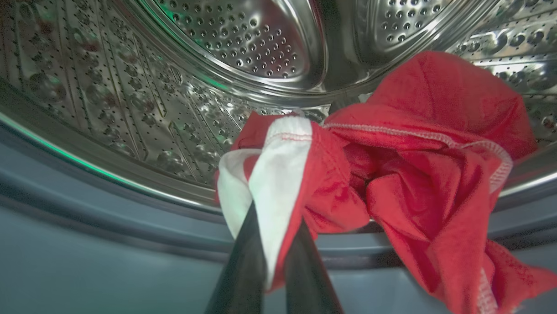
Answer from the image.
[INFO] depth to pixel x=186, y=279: 11.8 cm
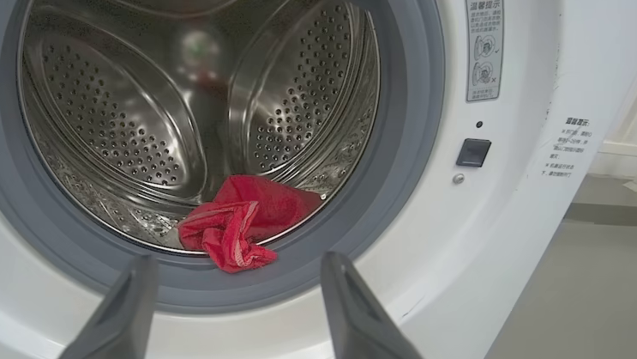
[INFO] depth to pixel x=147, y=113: 62.6 cm
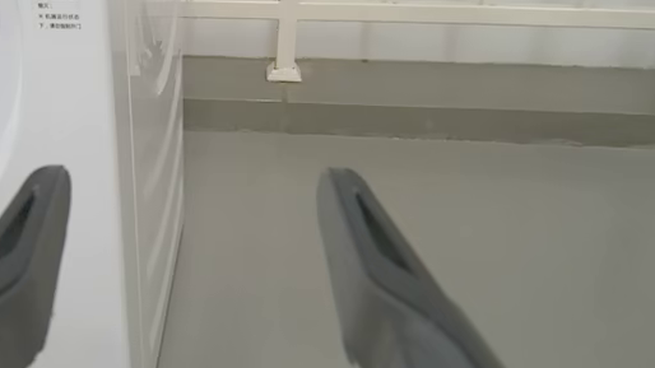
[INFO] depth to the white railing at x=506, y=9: 142.2 cm
